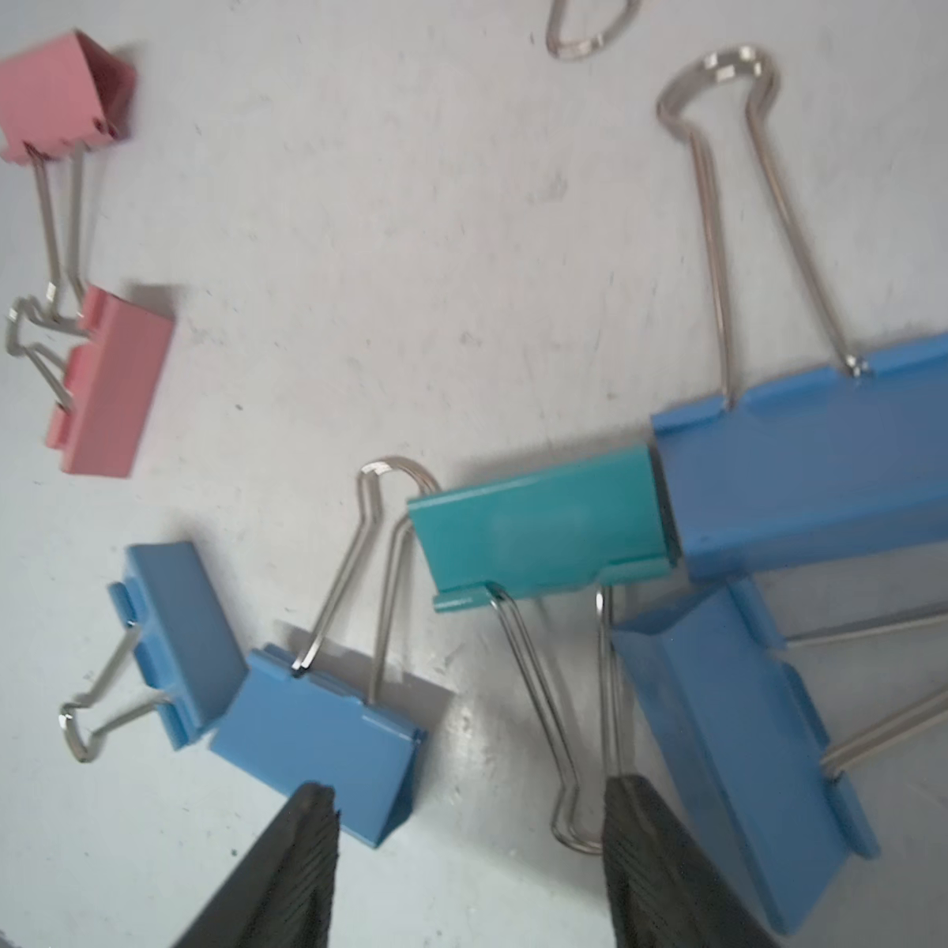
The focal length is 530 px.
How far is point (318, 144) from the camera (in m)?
0.138
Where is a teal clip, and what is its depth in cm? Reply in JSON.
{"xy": [536, 520], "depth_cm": 10.4}
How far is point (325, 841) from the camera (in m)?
0.094
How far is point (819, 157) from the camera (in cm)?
9.7
